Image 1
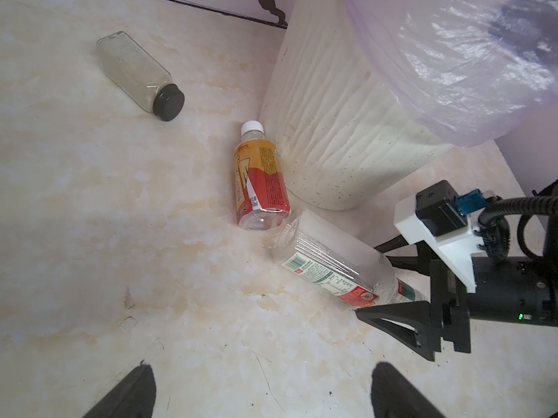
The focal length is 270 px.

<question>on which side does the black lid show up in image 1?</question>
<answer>left</answer>
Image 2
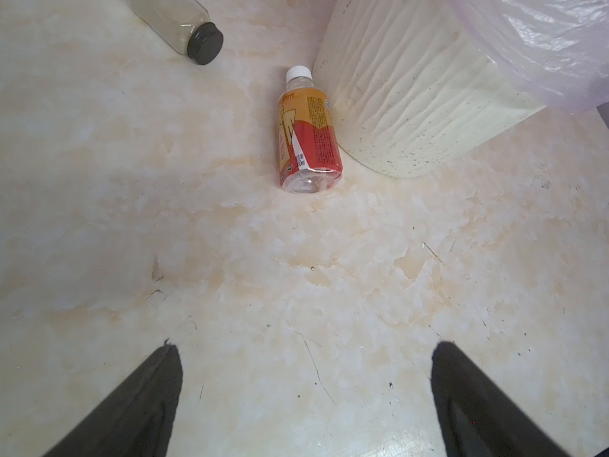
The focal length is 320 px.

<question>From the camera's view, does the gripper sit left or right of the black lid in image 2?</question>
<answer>right</answer>
